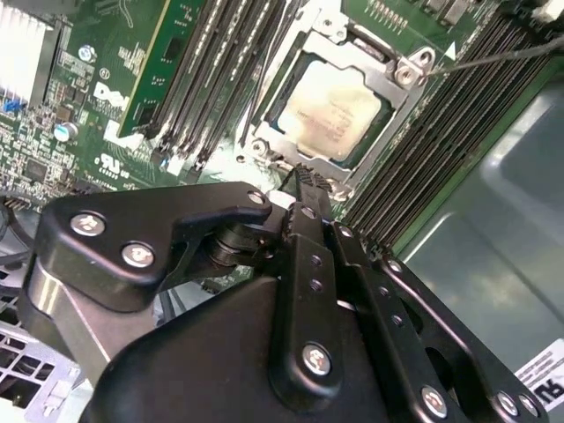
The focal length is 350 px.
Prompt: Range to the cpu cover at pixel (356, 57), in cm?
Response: Approximately 16.9 centimeters

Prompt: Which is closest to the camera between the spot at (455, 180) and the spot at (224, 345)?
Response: The spot at (224, 345)

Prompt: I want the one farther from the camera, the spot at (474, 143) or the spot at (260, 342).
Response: The spot at (474, 143)

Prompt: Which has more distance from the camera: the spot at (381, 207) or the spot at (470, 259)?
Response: The spot at (381, 207)

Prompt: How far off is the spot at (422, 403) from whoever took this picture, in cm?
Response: Approximately 6.3 centimeters

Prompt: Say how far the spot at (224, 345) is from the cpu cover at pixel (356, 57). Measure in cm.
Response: Approximately 15.1 centimeters

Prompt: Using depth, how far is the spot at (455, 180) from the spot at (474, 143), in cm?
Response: Approximately 2.3 centimeters

